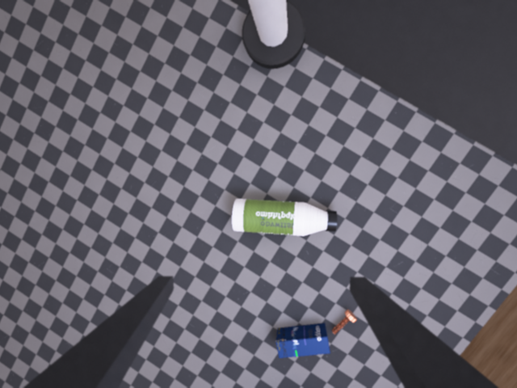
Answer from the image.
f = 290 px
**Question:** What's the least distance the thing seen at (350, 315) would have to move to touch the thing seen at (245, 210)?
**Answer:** 12.8cm

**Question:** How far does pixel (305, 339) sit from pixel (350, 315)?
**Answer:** 7.5cm

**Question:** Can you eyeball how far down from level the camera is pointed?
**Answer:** 80 degrees

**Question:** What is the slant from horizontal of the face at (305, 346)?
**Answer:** 0 degrees

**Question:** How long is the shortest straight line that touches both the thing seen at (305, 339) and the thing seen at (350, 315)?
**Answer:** 0.8cm

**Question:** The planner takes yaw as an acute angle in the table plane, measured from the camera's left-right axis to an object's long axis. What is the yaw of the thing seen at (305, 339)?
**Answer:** 11 degrees

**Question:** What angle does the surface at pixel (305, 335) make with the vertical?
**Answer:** 1 degree

